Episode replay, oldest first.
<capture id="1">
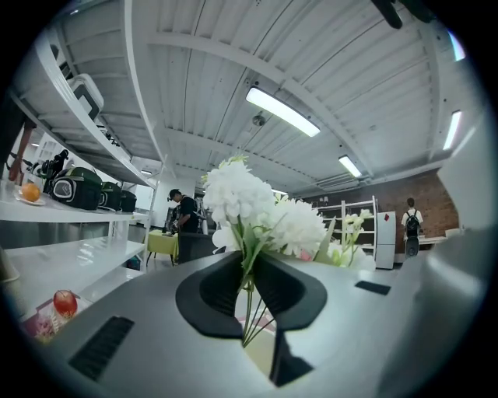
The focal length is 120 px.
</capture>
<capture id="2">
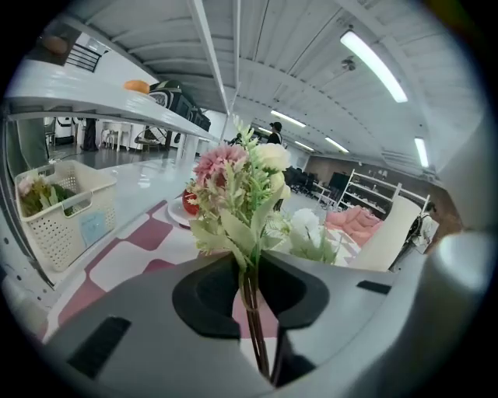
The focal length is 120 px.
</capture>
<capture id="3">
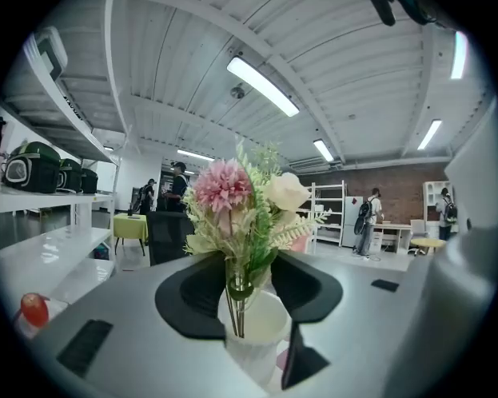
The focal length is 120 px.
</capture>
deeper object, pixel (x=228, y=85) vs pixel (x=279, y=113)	Pixel (x=279, y=113)
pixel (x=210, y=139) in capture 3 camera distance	3.19 m
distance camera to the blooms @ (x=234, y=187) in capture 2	0.11 m
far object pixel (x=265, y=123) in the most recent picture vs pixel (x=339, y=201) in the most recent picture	Pixel (x=339, y=201) in the most recent picture
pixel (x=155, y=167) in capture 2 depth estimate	0.88 m
